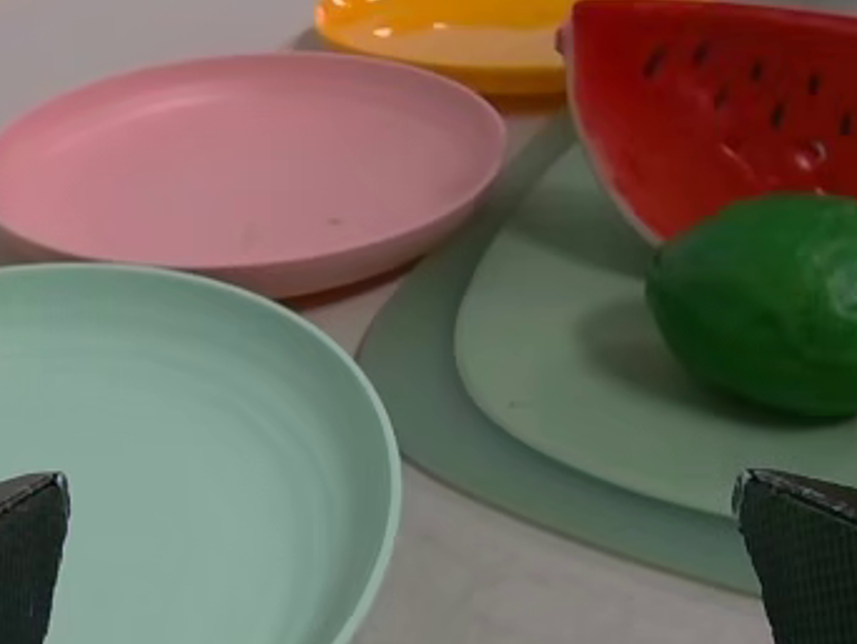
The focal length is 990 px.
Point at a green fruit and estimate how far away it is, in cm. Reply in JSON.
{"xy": [805, 304], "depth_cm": 21.7}
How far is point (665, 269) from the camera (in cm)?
24.0
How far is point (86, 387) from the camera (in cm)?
26.8
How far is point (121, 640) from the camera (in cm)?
20.2
